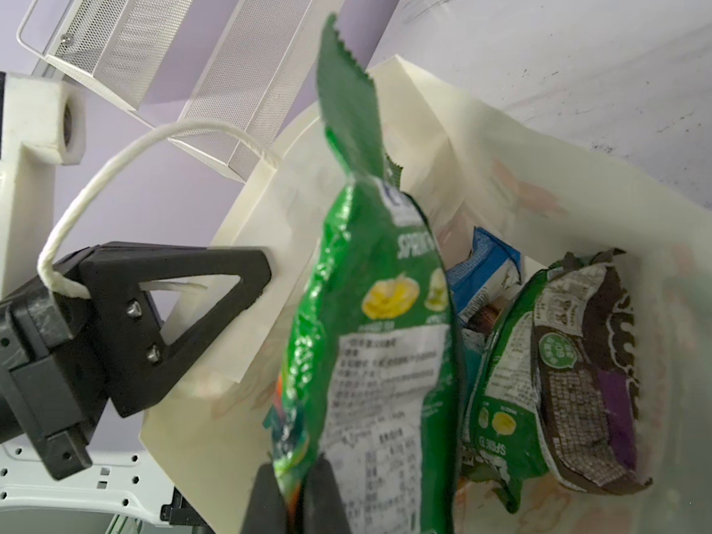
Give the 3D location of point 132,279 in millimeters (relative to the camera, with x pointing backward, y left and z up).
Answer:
(-160, 95, -5)

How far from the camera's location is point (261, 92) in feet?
1.97

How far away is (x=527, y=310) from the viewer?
218 millimetres

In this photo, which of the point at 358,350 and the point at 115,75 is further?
the point at 115,75

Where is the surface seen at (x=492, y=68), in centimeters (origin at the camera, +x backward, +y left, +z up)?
(-51.9, -16.0, 22.6)

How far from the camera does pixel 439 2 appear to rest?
638 mm

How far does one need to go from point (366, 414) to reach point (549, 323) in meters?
0.15

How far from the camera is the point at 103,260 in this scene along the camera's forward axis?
0.15m

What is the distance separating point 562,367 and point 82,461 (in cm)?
21.3

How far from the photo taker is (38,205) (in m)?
0.15

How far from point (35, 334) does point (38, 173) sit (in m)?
0.07

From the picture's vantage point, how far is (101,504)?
13.83 inches

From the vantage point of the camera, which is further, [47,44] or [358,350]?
[47,44]

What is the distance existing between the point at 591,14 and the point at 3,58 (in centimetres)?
66.0

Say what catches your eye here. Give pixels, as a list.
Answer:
- blue packet [487, 266]
- white cord handle [95, 187]
- dark brown packet [590, 376]

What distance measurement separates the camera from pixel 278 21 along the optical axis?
0.59 metres

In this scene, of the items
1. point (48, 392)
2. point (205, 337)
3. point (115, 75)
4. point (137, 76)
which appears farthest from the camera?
point (137, 76)

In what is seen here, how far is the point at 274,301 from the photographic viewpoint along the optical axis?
20.4cm
